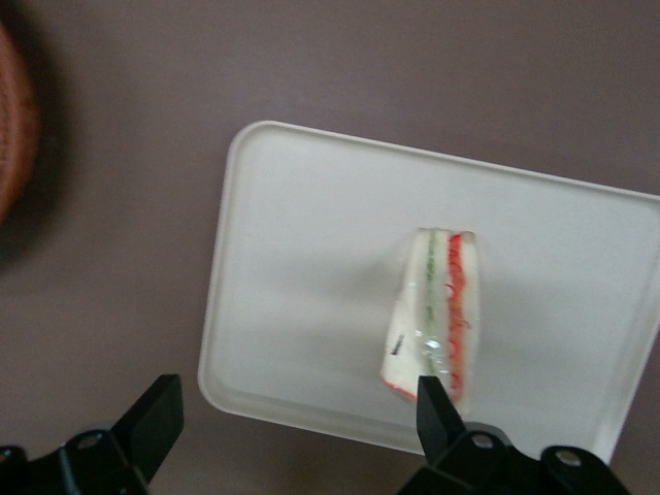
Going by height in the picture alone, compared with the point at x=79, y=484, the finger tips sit higher.
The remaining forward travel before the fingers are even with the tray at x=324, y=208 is 0.189 meters.
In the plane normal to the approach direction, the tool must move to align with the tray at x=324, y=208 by 0.006 meters to the right and 0.059 meters up.
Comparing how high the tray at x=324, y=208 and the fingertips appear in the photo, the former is higher.
